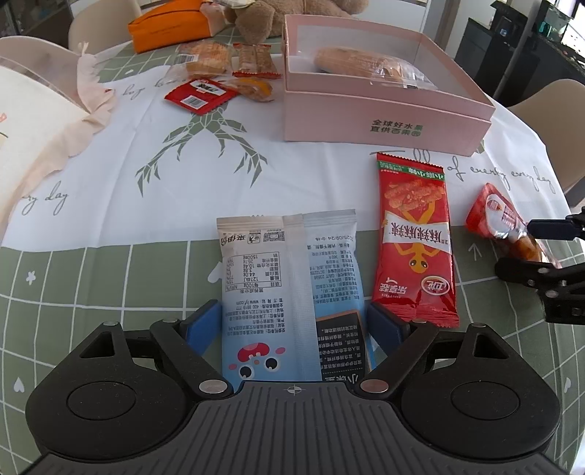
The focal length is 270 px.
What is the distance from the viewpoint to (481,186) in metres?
0.219

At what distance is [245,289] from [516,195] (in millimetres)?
286

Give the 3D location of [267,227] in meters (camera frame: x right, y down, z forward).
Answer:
(-0.016, -0.008, 0.169)

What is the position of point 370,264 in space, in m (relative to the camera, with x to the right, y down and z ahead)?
(0.052, 0.015, 0.177)

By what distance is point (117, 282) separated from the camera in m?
0.164

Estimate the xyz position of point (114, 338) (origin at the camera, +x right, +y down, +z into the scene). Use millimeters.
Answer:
(-60, 32, 73)

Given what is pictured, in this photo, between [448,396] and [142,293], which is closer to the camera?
[448,396]

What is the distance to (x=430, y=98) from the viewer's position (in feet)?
0.598

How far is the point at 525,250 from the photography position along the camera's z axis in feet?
0.487

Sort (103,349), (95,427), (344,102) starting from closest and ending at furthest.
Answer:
1. (95,427)
2. (103,349)
3. (344,102)

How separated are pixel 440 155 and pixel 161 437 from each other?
11.30 inches

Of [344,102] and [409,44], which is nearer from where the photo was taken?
[344,102]

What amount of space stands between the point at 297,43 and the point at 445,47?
3097 millimetres

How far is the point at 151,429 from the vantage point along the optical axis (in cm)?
4.2

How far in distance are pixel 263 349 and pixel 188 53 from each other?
33.0cm

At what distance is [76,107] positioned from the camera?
224 millimetres

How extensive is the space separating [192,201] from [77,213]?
0.120 meters

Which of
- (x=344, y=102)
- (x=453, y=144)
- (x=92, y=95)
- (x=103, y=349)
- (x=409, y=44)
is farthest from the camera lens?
(x=409, y=44)

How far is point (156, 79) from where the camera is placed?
0.294 meters

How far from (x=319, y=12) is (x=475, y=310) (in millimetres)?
449

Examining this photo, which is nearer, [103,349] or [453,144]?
[103,349]

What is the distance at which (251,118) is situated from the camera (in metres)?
0.244

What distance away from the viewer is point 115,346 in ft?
0.225
